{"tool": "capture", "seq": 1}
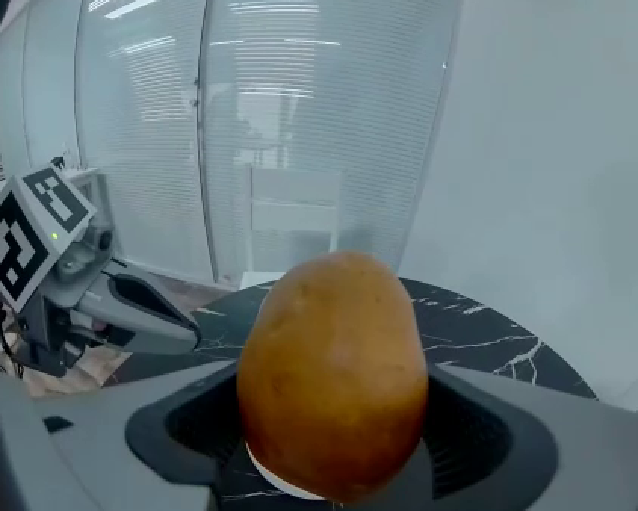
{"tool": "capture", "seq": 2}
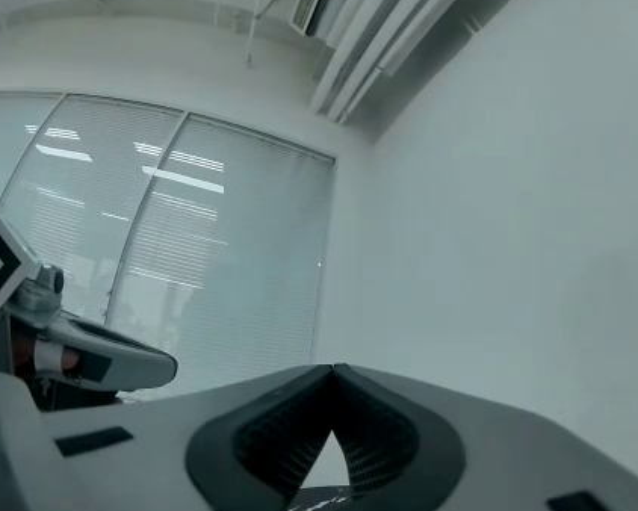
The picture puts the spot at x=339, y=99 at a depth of 1493 millimetres.
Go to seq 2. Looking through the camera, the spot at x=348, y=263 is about 1416 millimetres away.
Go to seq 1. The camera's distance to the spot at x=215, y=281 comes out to 1414 millimetres.
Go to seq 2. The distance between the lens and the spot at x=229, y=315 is 1138 millimetres.
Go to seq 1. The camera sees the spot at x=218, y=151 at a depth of 1028 millimetres.
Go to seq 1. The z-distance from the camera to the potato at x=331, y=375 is 68 millimetres.
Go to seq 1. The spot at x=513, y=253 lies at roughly 577 millimetres from the camera.
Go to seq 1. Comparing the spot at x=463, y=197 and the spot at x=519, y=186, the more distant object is the spot at x=463, y=197.
